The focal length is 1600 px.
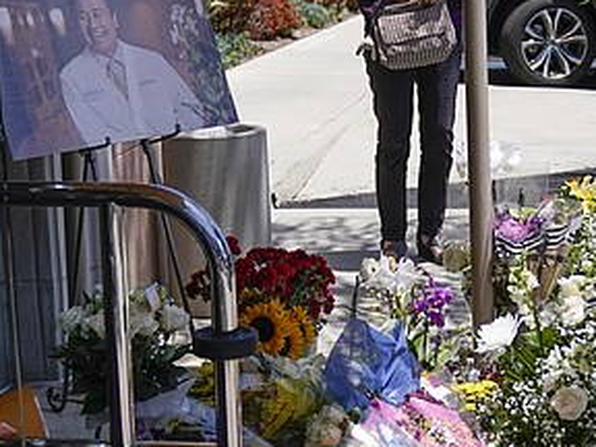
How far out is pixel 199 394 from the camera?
462 centimetres

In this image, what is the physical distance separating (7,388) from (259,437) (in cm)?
134

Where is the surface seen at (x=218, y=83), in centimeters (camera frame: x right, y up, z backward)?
(-24, 43, -487)

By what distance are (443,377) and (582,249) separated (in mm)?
569

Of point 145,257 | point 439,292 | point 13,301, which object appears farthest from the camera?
point 145,257

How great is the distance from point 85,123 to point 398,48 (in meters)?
2.42

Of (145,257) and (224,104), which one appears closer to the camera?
(224,104)

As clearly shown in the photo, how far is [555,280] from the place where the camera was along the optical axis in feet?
15.4

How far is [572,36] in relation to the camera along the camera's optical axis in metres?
13.3

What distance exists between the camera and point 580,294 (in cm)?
430

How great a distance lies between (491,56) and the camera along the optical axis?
14.9m

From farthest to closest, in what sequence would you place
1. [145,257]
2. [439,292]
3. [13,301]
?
[145,257] > [439,292] > [13,301]

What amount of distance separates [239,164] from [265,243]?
437 mm

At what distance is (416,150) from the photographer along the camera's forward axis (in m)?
10.1

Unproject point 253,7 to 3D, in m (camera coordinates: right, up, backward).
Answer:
(-0.47, 2.28, -16.81)

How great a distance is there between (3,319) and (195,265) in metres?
1.06

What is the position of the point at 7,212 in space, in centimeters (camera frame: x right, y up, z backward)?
(-66, 3, -370)

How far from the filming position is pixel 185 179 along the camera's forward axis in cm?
630

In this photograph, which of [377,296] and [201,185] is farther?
[201,185]

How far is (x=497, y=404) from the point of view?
13.9ft

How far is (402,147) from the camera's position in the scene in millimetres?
6819

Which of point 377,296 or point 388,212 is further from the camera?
point 388,212

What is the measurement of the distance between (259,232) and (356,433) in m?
2.48
